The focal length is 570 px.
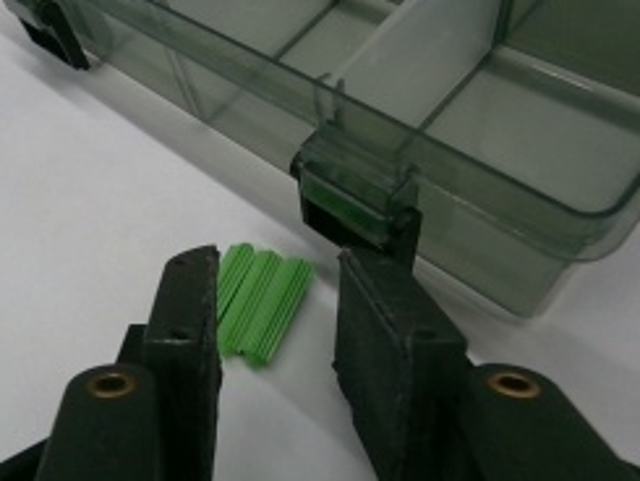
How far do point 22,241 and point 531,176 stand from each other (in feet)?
0.418

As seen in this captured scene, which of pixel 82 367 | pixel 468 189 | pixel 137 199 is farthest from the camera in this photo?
pixel 137 199

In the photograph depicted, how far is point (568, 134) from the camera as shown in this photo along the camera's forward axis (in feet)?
0.468

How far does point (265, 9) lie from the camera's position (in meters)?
0.150

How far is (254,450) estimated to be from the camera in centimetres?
11.1

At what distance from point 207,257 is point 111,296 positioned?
5.1 cm

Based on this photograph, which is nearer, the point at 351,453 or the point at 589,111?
the point at 351,453

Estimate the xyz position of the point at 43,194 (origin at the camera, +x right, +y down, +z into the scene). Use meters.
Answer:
(-0.077, -0.013, 0.149)

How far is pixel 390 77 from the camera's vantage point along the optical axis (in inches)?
4.63

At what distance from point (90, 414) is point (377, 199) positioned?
0.061 metres

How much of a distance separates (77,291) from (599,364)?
114 mm

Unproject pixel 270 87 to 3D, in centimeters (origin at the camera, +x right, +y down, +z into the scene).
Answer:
(-1.0, -3.0, 11.1)

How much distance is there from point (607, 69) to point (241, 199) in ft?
0.298

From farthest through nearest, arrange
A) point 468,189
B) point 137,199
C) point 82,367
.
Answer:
point 137,199 > point 82,367 > point 468,189

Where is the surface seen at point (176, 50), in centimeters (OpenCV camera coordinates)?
(-3.2, -4.2, 12.3)

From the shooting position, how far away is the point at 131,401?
62mm

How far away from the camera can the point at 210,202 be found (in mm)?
142

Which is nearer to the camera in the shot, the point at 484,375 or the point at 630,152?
the point at 484,375

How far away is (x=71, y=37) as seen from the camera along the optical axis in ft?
0.521

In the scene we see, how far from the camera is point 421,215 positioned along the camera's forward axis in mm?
106

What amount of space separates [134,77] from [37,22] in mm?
30

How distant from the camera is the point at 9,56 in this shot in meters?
0.181

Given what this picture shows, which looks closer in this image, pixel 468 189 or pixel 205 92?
pixel 468 189
